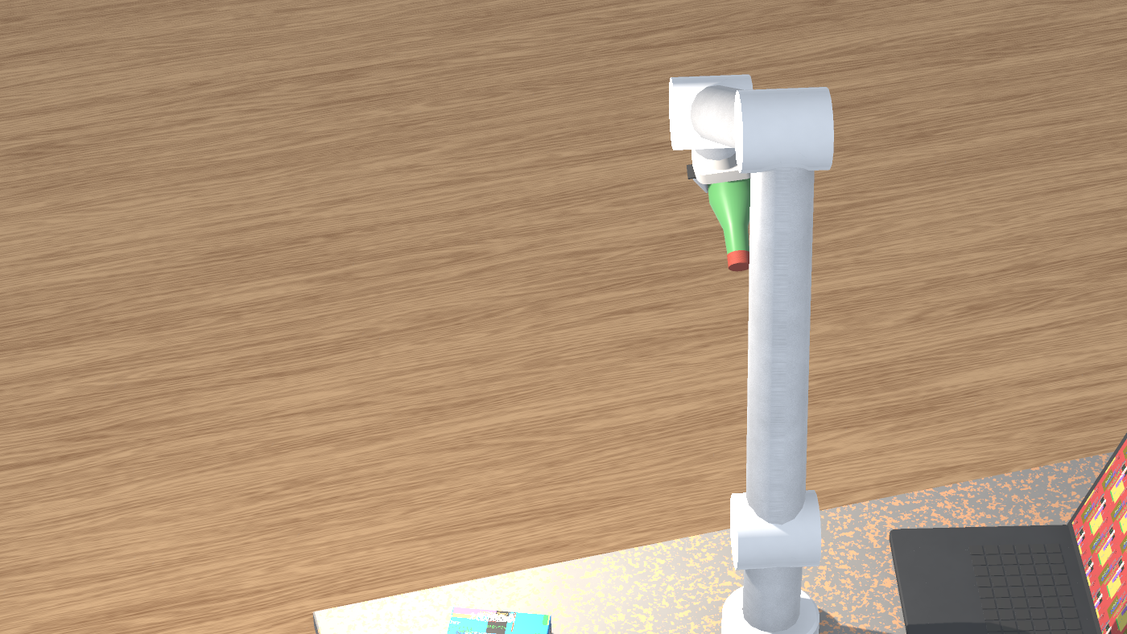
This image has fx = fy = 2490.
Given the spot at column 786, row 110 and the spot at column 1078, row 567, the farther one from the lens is the spot at column 1078, row 567.
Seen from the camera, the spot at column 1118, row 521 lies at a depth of 2.97 metres.
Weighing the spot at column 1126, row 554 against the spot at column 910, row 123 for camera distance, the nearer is the spot at column 1126, row 554.
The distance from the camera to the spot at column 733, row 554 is 2.88 metres.
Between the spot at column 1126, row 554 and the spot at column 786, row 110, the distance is 0.73 metres.
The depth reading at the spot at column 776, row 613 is 2.91 metres.
